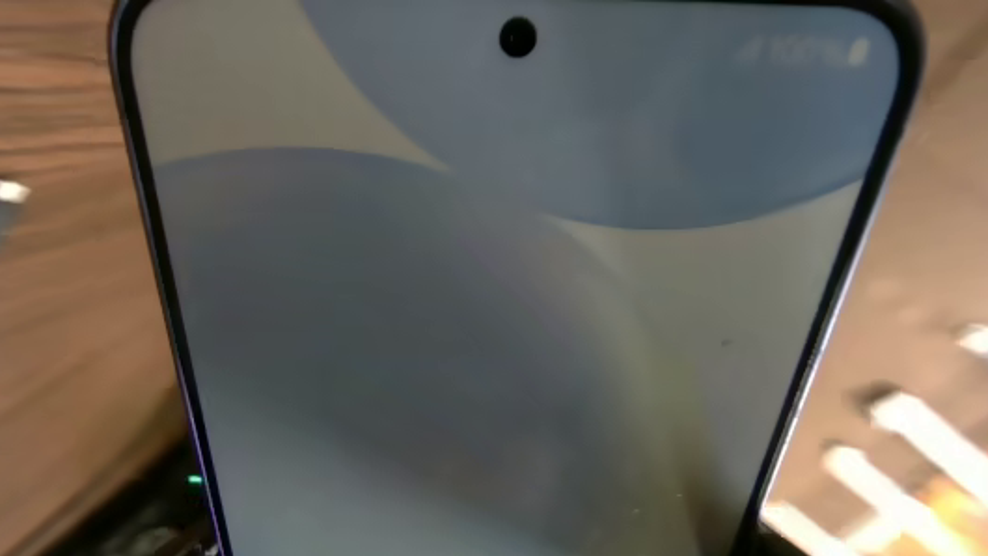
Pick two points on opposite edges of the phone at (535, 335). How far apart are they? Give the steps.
True span: about 7.5 cm
Edge pixels: (172, 335), (824, 335)
Span in the image = 824 - 172 = 652 px
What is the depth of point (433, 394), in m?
0.073
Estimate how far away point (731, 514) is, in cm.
7.9
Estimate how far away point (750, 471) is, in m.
0.076
